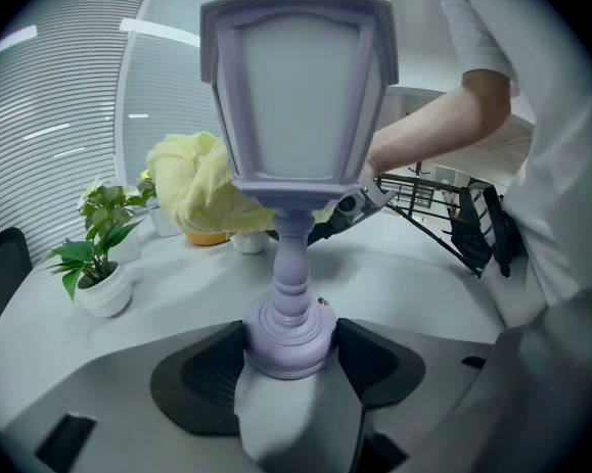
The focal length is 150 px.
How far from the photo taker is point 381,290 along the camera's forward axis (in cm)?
15.6

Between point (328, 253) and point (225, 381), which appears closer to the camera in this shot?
point (225, 381)

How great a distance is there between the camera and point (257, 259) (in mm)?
213

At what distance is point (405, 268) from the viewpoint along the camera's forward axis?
7.70 inches

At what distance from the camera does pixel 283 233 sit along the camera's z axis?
0.07 m

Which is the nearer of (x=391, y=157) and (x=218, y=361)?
(x=218, y=361)

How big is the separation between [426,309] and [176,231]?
0.44 metres

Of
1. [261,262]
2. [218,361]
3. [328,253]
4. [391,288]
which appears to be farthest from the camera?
[328,253]

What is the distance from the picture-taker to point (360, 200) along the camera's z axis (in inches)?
5.30

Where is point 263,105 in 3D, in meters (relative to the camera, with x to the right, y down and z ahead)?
(-0.008, -0.034, 0.033)

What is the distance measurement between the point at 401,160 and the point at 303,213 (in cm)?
18.7

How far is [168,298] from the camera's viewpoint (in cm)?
13.0

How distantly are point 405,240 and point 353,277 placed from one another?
197mm

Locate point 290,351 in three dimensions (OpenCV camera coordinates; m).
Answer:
(-0.003, 0.068, 0.077)

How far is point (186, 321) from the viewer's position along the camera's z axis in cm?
10.9

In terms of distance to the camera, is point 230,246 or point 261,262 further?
point 230,246

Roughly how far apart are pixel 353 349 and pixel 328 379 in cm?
3.3

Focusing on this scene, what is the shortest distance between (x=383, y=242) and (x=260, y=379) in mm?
291

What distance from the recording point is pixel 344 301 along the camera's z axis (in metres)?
0.14

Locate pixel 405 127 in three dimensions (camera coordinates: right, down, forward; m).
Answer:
(0.136, -0.138, 0.148)

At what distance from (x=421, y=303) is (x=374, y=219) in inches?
13.54

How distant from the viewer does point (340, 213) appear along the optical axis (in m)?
0.15

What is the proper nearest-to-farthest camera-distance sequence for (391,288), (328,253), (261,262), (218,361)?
1. (218,361)
2. (391,288)
3. (261,262)
4. (328,253)
